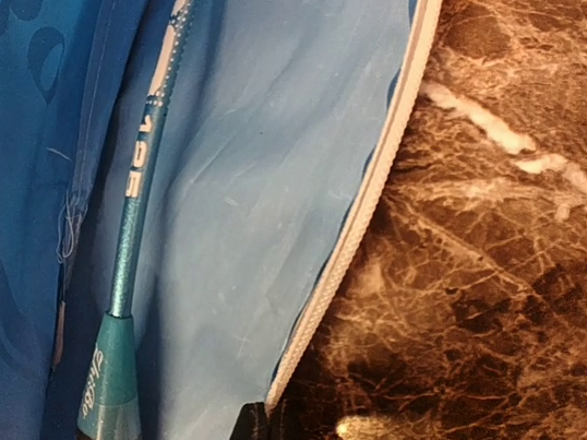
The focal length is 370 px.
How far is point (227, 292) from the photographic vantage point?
0.11 metres

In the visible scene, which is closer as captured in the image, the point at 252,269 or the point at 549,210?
the point at 549,210

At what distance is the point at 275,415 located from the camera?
8.4cm

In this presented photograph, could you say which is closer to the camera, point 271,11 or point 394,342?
point 394,342

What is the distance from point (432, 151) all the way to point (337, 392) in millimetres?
64

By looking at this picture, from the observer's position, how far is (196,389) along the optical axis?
10.7 centimetres

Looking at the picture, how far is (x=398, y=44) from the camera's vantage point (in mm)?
88

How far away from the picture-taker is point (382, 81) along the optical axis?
0.09 m

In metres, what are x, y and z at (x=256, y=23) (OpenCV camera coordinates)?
(-0.011, -0.064, 0.110)

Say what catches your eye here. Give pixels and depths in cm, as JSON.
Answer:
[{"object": "racket", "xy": [135, 227], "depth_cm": 11.1}]

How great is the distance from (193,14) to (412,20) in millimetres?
75

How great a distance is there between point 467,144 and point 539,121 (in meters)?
0.02

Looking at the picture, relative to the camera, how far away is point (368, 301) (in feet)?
0.29

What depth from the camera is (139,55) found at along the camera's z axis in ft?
0.40

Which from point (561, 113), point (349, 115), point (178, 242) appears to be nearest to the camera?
point (561, 113)

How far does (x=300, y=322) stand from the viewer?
0.293 feet

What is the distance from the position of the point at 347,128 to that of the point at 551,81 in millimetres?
54

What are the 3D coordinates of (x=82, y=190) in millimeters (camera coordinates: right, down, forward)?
(-78, -11, 124)
